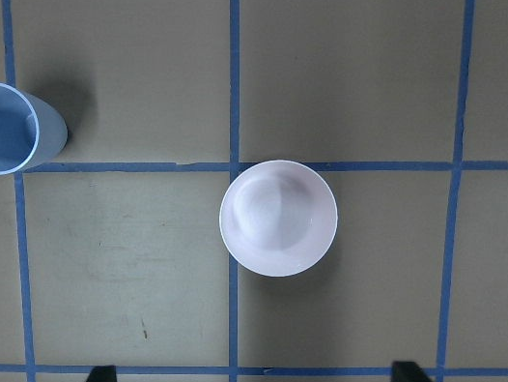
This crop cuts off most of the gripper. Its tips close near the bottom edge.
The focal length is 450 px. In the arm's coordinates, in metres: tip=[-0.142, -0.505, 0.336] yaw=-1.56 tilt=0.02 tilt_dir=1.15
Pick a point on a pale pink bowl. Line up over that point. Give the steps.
Pale pink bowl: pixel (278, 218)
Spot straight below the gripper: (236, 235)
Offset right in the picture ≈ 0.047 m
Offset up in the picture ≈ 0.016 m
Picture right, in the arm's axes = (cos(yaw), sin(yaw)) = (cos(-1.56), sin(-1.56)) = (0.011, -1.000)
Picture up, in the arm's axes = (-sin(yaw), cos(yaw)) = (1.000, 0.011)
Move = offset right × picture right + offset up × picture up = 0.047 × (0.011, -1.000) + 0.016 × (1.000, 0.011) = (0.017, -0.047) m
New position = tip + move = (-0.142, -0.505) + (0.017, -0.047) = (-0.125, -0.552) m
Distance to move = √(0.017² + (-0.047)²) = 0.050 m
Already lined up (within 0.02 m)? 0.050 ≥ 0.02, so no
